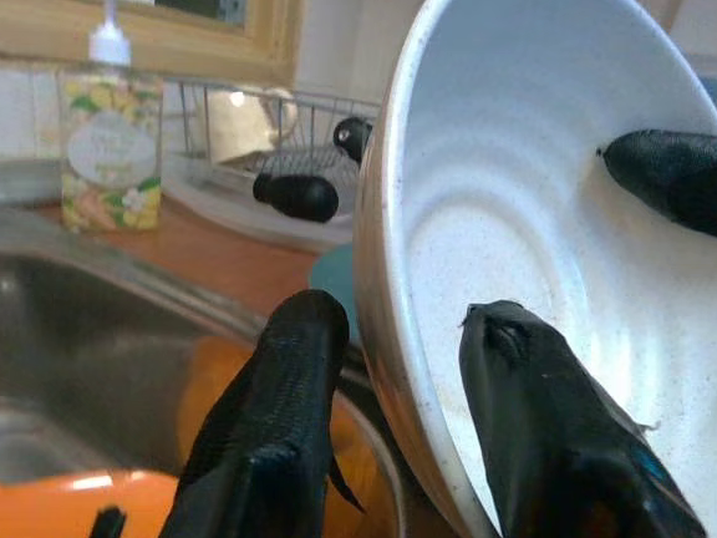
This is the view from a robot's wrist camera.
(1) The surface at (x=229, y=243) or the surface at (x=351, y=118), farther from camera? Format: JSON
Solution: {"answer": "surface at (x=351, y=118)"}
(2) The surface at (x=47, y=498) or the surface at (x=121, y=166), farther from camera? Format: JSON
Solution: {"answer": "surface at (x=121, y=166)"}
(3) The surface at (x=417, y=341) or the surface at (x=86, y=274), farther from camera? Format: JSON
Solution: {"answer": "surface at (x=86, y=274)"}
(4) What is the Euclidean distance between the surface at (x=229, y=243) and the surface at (x=21, y=445)? Give it in centimeters. Round it. Format: JSON
Solution: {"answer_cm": 21}
(5) Camera distance of the surface at (x=21, y=445)? Give it in centimeters. Round it. Format: JSON
Solution: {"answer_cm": 35}
